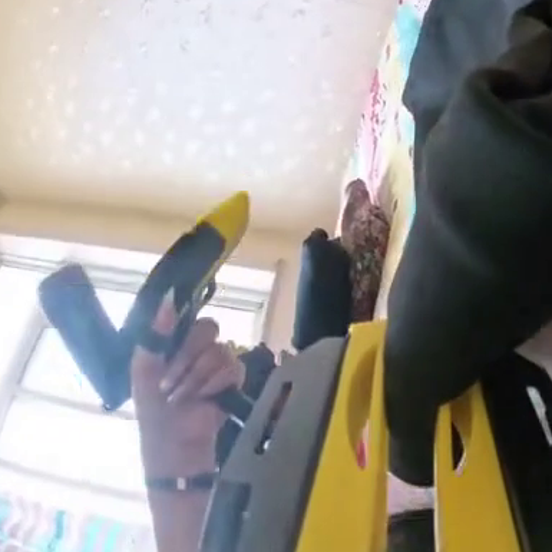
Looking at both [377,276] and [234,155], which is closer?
[377,276]

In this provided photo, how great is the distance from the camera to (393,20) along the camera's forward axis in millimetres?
1642

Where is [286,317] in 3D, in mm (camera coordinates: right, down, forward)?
(53, 234, 2315)

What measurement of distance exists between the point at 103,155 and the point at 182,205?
0.63 metres

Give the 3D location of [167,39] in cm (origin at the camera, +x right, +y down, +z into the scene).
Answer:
(-63.0, -121.3, 194.7)

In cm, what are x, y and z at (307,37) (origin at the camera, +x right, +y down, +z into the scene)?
(8.3, -115.2, 181.2)

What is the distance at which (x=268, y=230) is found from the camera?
2777 millimetres

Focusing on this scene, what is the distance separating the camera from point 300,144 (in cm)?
225.9

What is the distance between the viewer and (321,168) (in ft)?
7.69

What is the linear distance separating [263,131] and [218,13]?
68.8cm

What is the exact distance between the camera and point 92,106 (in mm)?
2300

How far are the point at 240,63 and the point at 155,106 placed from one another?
1.870 feet

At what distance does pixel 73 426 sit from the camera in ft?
6.85

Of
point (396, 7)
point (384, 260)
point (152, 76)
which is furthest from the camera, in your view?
point (152, 76)

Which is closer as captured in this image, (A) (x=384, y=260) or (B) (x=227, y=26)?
(A) (x=384, y=260)

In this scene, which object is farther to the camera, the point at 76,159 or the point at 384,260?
the point at 76,159

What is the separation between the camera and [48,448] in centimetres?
199.1

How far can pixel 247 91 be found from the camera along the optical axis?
208.8cm

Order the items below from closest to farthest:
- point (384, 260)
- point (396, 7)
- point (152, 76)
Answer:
point (384, 260), point (396, 7), point (152, 76)

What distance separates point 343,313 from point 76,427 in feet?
6.31

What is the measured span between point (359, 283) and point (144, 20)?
1918 mm

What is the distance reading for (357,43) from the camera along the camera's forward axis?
177.8 cm

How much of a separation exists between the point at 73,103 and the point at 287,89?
132.4 centimetres
